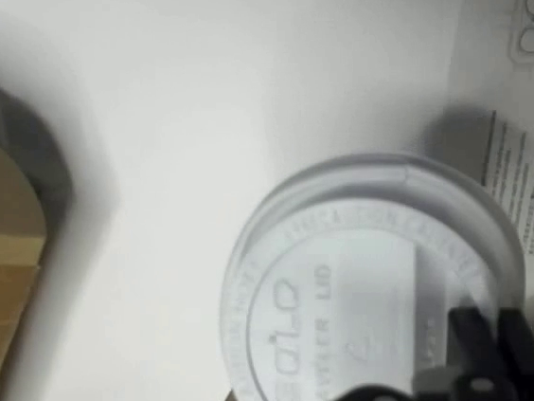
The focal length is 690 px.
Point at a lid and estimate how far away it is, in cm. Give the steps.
Pixel: (379, 245)
Edge pixels: (221, 327), (510, 226)
Apparent span = sqrt((510 - 221)^2 + (327 - 226)^2) = 306 px
Physical span: about 8.4 cm
Depth = focal length * physical span / apparent span = 690 * 8.4 / 306 = 18.9 cm
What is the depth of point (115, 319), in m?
0.31
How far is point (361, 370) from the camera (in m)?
0.19
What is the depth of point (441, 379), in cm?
16.2
